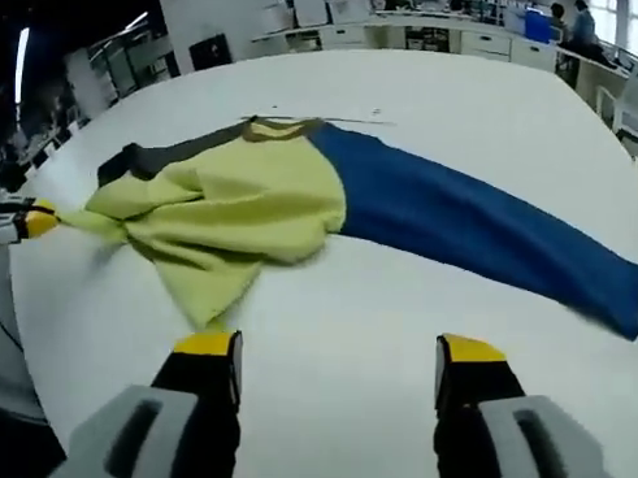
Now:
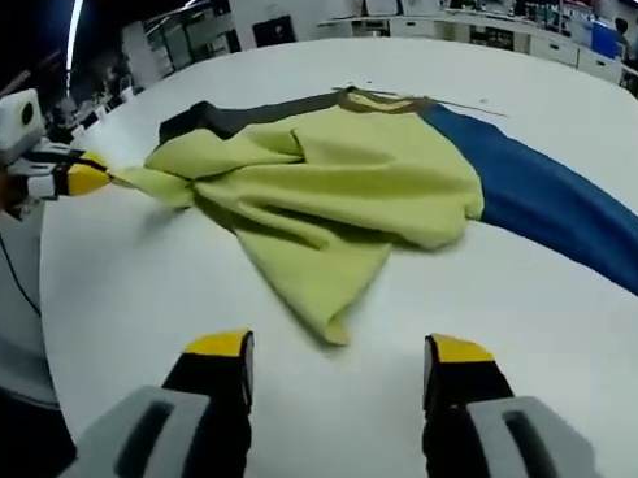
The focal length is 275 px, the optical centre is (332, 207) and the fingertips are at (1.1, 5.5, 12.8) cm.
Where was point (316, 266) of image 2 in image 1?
[203, 285]
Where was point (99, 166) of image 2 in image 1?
[48, 211]
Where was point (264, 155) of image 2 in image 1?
[175, 193]
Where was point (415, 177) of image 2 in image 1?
[286, 201]
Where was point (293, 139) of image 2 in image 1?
[198, 177]
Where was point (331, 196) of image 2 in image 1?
[218, 227]
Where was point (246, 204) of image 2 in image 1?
[158, 240]
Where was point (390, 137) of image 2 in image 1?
[276, 164]
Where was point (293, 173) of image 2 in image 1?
[192, 210]
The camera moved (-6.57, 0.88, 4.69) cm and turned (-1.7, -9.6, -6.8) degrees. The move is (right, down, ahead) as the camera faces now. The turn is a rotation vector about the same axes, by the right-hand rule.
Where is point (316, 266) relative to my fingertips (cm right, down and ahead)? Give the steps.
In image 1: (203, 285)
Lens distortion: too large to triangulate
Depth ≈ 17.2 cm
Right of the camera = (x - centre x) · depth / focal length = (316 - 332) · 17.2 / 275 = -1.0 cm
Down from the camera = (y - centre y) · depth / focal length = (266 - 207) · 17.2 / 275 = 3.7 cm
Offset = (right, down, depth) - fingertips = (-1.0, 3.7, 17.2) - (1.1, 5.5, 12.8) = (-2.1, -1.8, 4.4) cm
Between the fingers? no
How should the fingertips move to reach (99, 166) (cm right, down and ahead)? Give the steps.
In image 1: (48, 211)
Lens distortion: too large to triangulate
Depth ≈ 19.4 cm
Right of the camera ≈ -22.8 cm
Down from the camera ≈ -4.0 cm
Offset = (right, down, depth) - fingertips = (-22.8, -4.0, 19.4) - (1.1, 5.5, 12.8) = (-23.9, -9.5, 6.6) cm
Between the fingers? no
